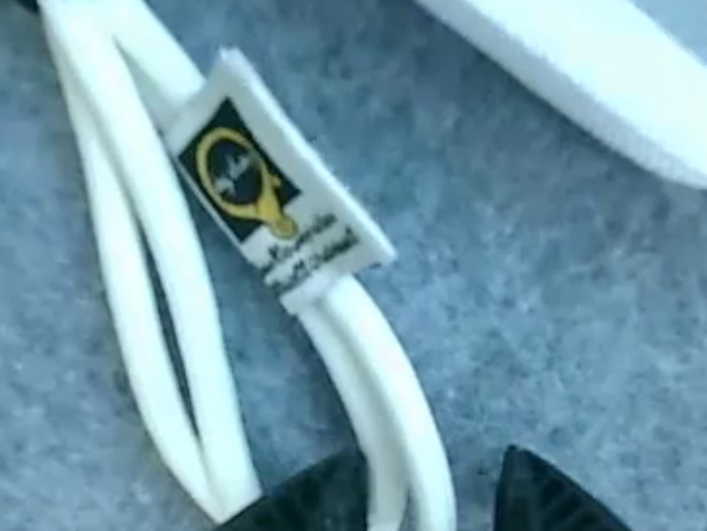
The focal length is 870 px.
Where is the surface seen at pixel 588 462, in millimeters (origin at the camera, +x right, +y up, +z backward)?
(33, -28, -121)

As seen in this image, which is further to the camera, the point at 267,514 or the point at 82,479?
the point at 82,479

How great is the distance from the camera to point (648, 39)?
0.329 feet

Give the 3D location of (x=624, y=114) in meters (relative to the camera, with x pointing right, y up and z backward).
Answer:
(0.032, 0.018, -0.101)

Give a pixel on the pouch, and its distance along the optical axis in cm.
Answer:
(565,26), 10.0 cm

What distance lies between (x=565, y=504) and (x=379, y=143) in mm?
53

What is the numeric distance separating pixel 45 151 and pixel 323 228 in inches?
1.62

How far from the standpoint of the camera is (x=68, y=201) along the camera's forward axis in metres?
0.12

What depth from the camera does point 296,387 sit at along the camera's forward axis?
12.5 centimetres

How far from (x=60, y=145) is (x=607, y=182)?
7.4 centimetres

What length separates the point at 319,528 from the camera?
0.356 ft

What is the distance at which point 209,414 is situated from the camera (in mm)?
124

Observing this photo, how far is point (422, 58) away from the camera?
0.12 metres

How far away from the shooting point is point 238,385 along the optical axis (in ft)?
0.41

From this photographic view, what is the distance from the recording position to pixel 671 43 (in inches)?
3.98

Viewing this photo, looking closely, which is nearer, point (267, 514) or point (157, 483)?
point (267, 514)

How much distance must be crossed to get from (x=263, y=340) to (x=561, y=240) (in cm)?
4.4
